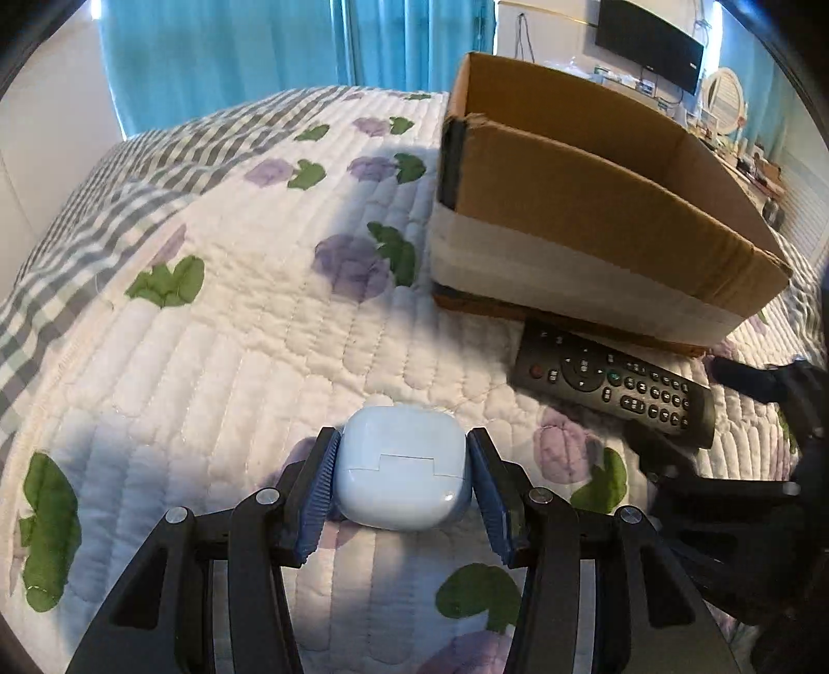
**Question:** the pale blue earbud case how wide
I need it in millimeters. No need to be exact. Digits only.
**Answer:** 45

**Question:** Say the depth of the pale blue earbud case. I need it in millimeters. No need to be exact. Digits only.
**Answer:** 98

**Question:** what is distance between the quilt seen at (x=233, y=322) and the box seen at (x=595, y=218)
I need it in millimeters. No need to be exact. Digits only.
**Answer:** 160

**Question:** Which is further into the scene, the box or the quilt?
**Answer:** quilt

